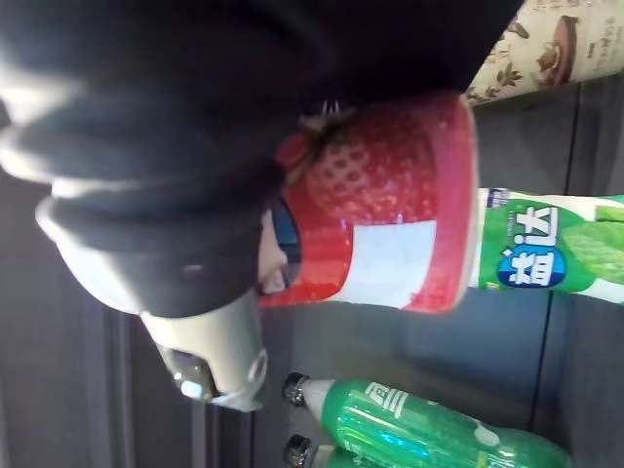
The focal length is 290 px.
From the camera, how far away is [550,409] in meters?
0.265

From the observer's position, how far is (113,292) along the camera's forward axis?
6.5 centimetres

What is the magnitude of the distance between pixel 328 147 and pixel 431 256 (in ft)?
0.144

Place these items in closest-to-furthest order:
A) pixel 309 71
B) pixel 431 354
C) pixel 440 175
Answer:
1. pixel 309 71
2. pixel 440 175
3. pixel 431 354

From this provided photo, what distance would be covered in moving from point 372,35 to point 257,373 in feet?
0.304

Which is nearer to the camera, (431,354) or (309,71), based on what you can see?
(309,71)

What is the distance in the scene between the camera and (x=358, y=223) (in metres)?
0.088

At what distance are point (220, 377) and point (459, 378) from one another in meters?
0.312

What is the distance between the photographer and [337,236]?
89mm

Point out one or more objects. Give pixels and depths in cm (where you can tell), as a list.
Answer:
- patterned cup [546, 49]
- tub [390, 214]: 8.6 cm

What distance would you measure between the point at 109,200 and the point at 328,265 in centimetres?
5.9

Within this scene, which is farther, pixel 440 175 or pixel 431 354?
pixel 431 354

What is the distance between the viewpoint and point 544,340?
0.270 meters

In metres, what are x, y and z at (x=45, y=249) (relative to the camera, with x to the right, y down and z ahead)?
(-0.224, 0.004, 0.256)

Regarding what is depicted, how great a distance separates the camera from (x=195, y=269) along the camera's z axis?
6.2 centimetres

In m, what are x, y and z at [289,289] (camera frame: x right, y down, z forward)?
(-0.005, 0.014, 0.095)

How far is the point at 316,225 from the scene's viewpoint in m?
0.089

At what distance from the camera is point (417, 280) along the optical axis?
0.296 feet
